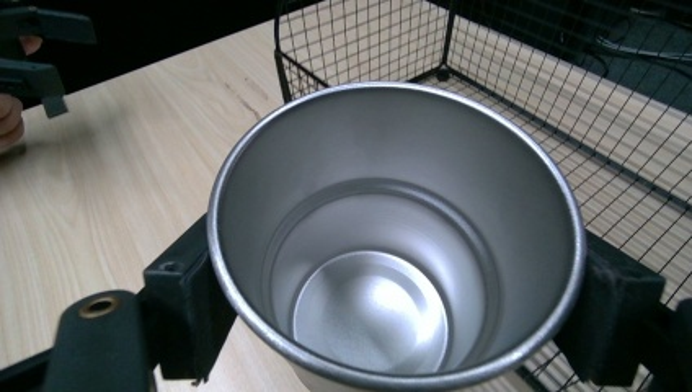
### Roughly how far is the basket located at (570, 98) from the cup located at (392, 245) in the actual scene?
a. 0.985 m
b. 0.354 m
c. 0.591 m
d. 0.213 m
b

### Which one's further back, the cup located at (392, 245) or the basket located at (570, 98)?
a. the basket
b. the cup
a

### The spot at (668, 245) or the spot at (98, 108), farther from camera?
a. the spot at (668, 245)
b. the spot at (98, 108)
b

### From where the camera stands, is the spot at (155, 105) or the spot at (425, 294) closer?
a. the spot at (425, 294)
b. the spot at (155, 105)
a

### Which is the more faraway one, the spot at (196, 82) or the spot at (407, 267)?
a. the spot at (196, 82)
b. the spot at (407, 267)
a

